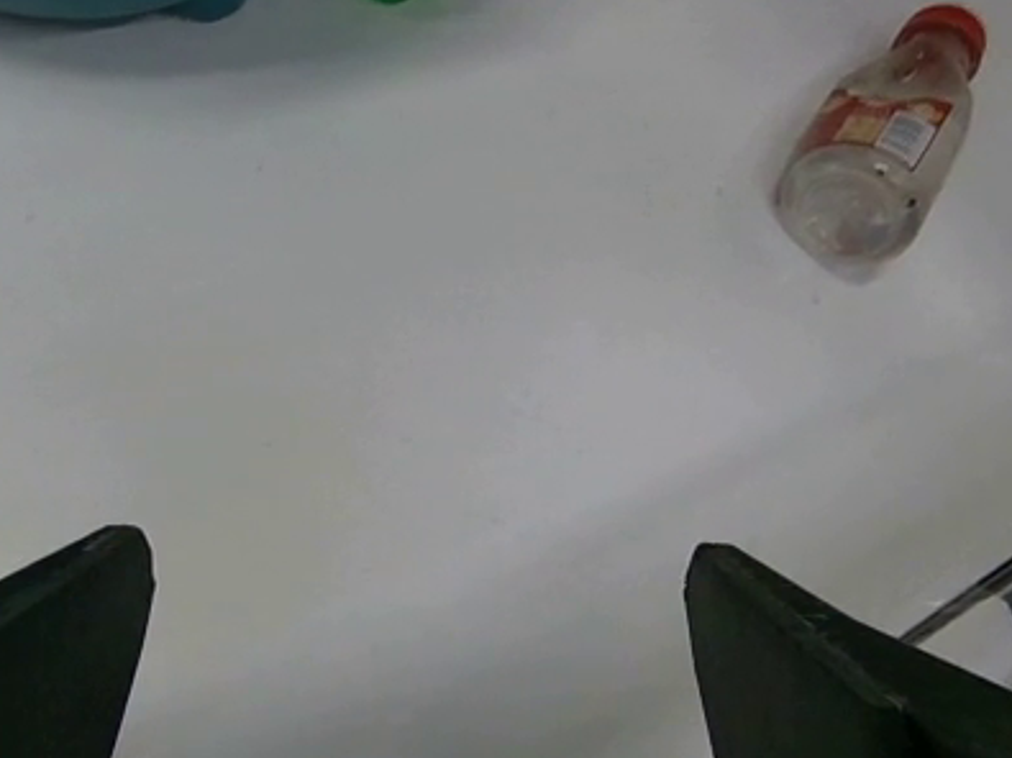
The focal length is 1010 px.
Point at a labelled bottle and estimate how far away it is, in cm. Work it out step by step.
Pixel: (872, 162)
Edges: (827, 99), (952, 165)
Size in pixels = √((952 - 827)² + (165 - 99)²) = 141 px
Real size ≈ 5.9 cm
Depth = focal length · real size / size in pixels = 1010 · 5.9 / 141 = 42.3 cm
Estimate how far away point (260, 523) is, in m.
0.317
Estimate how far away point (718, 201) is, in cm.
42.6
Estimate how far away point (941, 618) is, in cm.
40.7
